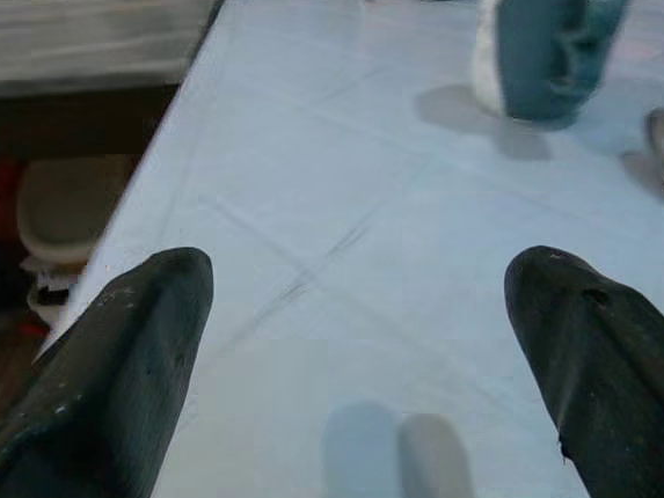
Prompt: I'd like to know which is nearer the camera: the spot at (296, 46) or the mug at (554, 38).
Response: The mug at (554, 38)

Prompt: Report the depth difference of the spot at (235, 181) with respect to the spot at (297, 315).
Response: 0.075 m

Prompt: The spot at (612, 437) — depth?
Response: 0.067 m

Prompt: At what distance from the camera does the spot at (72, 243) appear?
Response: 0.870 m

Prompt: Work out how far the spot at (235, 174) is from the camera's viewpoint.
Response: 0.259 m

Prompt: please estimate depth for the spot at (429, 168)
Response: 0.251 m

